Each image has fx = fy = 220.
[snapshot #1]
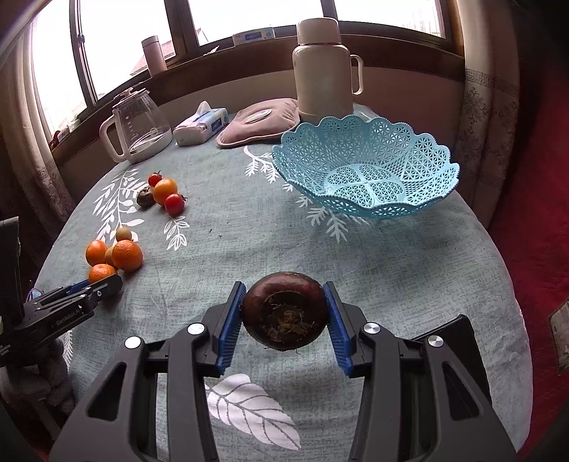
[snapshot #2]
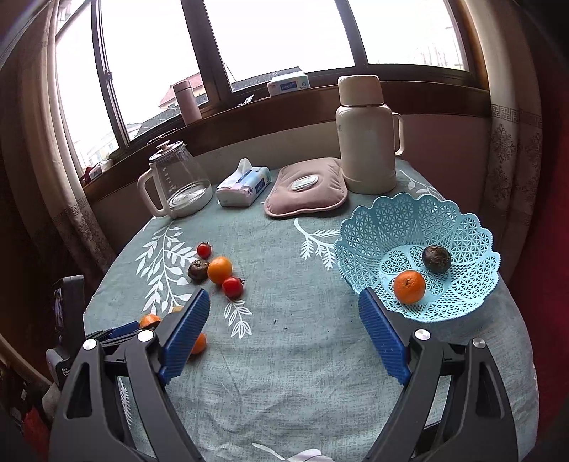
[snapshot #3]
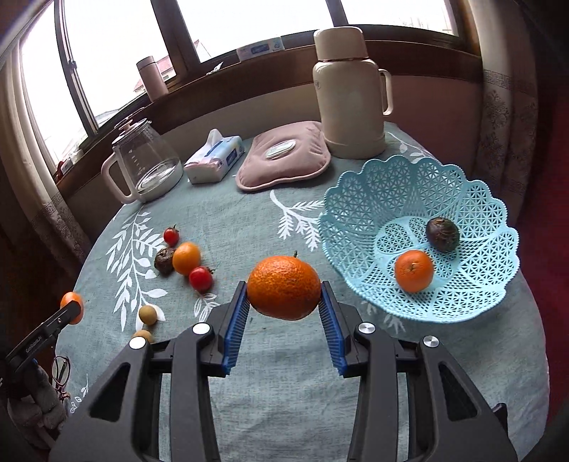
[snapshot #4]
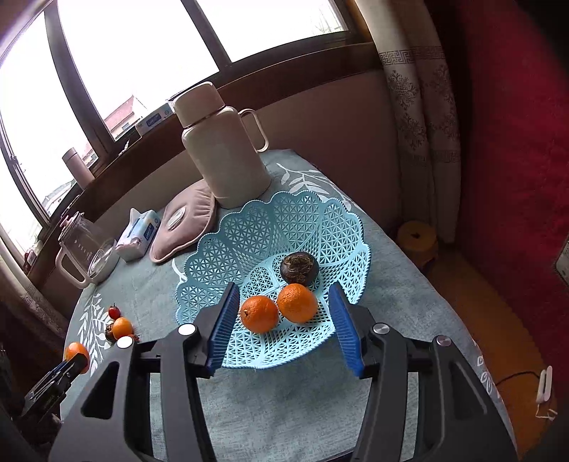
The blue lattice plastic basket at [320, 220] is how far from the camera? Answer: 263 mm
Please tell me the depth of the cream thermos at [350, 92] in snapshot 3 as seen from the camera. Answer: 293 mm
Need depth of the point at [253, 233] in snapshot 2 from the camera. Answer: 412 mm
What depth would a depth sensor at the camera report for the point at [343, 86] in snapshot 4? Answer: 596 mm
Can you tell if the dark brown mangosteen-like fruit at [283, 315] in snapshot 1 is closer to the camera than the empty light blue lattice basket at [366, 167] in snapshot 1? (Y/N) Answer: Y
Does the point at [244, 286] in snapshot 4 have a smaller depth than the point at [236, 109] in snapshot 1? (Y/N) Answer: Y
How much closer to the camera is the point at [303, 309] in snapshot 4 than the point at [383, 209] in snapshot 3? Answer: 67 mm
